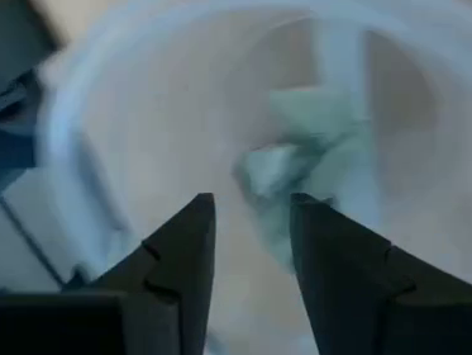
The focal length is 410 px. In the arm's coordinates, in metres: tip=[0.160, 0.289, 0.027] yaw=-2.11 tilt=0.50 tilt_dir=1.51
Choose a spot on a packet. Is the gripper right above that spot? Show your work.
Packet: pixel (303, 162)
Going straight down, the gripper lands at: (283, 152)
Offset right in the picture: about 0.007 m
Offset up in the picture: about -0.003 m
Picture right, in the arm's axes = (cos(yaw), sin(yaw)) = (cos(-2.11), sin(-2.11)) = (-0.513, -0.858)
Picture up, in the arm's axes = (-sin(yaw), cos(yaw)) = (0.858, -0.513)
Move = offset right * picture right + offset up * picture up = 0.007 * (-0.513, -0.858) + (-0.003) * (0.858, -0.513) = (-0.006, -0.004) m
New position = tip + move = (0.160, 0.289) + (-0.006, -0.004) = (0.154, 0.285) m
Distance to move = sqrt((-0.006)^2 + (-0.004)^2) = 0.007 m
Lined up (within 0.02 m)? 0.007 < 0.02, so yes
